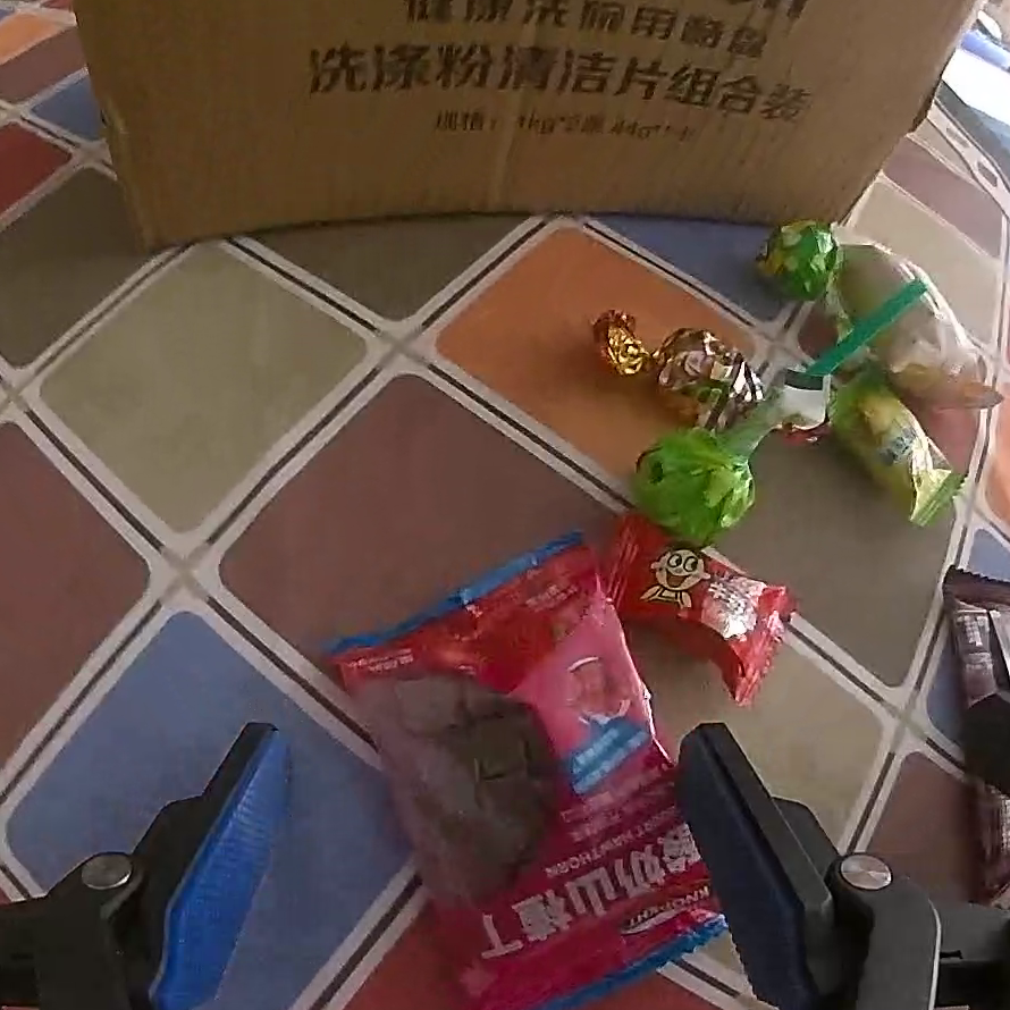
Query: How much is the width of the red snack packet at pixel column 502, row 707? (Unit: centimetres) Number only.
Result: 4.6
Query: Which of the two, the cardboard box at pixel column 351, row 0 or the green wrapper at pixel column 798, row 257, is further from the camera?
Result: green wrapper
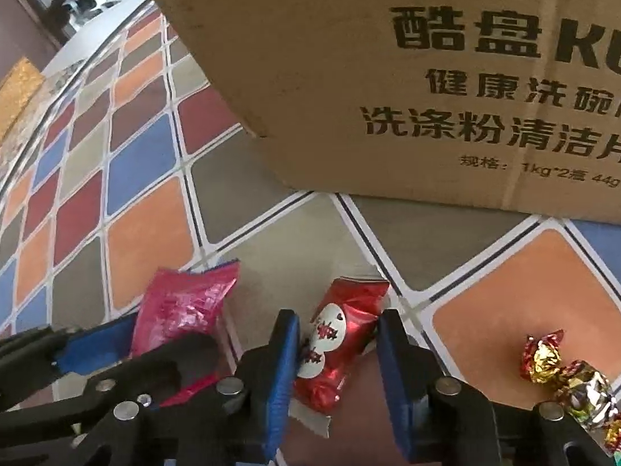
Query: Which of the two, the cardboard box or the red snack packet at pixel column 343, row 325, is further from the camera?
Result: red snack packet
